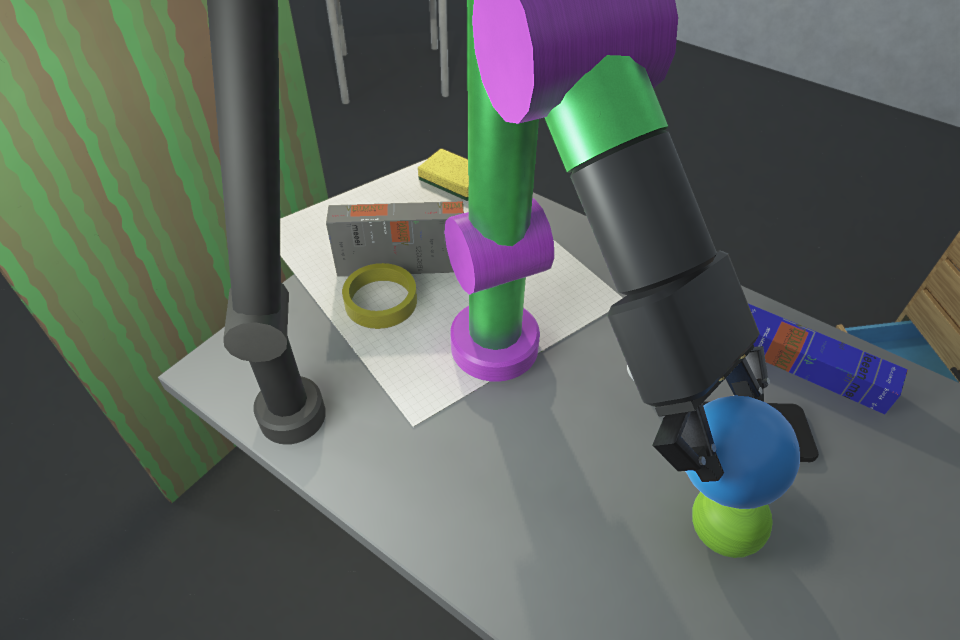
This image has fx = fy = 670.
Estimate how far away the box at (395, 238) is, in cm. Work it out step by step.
Physical size ~ 8.1 cm
Endpoints: (394, 203), (396, 264)
Size in the image = sqrt((396 - 394)**2 + (264 - 203)**2) = 61 px
Depth = focal length * physical size / size in the image = 670 * 8.1 / 61 = 89.0 cm
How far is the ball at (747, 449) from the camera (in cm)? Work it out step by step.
Physical size ~ 6.3 cm
Endpoints: (732, 507), (760, 401)
Size in the image = sqrt((760 - 732)**2 + (507 - 401)**2) = 110 px
Depth = focal length * physical size / size in the image = 670 * 6.3 / 110 = 38.4 cm
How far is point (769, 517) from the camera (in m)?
0.619
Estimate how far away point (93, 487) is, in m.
1.481
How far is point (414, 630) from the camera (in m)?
1.288
